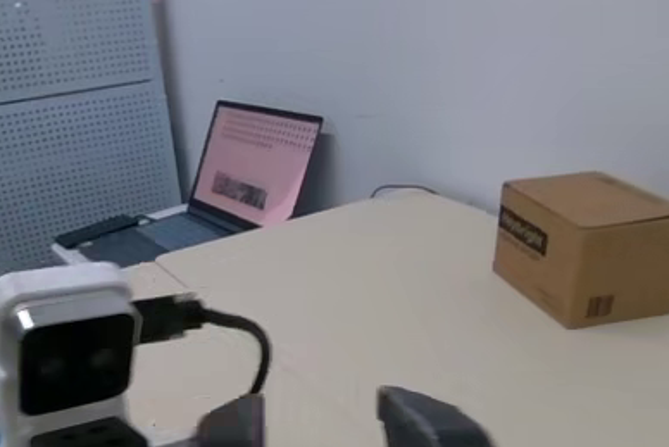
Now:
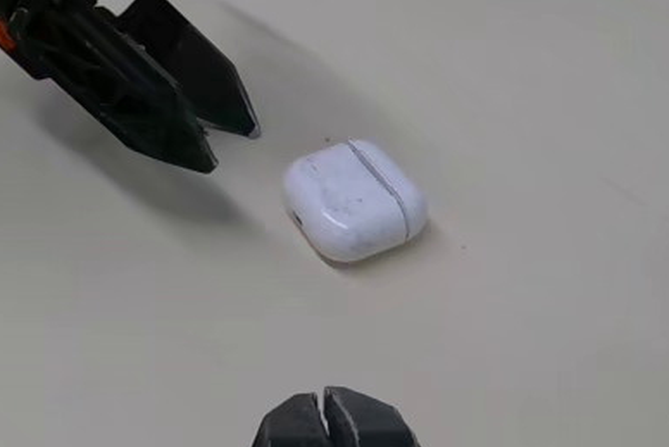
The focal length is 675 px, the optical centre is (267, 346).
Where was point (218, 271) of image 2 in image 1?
out of view
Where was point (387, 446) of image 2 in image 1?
on the gripper
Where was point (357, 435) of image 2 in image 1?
on the gripper
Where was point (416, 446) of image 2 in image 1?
on the gripper
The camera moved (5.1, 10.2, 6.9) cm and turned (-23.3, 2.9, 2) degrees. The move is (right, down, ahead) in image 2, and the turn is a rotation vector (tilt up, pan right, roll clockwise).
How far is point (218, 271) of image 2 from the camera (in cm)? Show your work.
In image 1: out of view, so can't triangulate
Depth ≈ 25.2 cm
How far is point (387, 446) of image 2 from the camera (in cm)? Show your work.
In image 1: it moves with the camera, so can't triangulate
Depth ≈ 7.5 cm
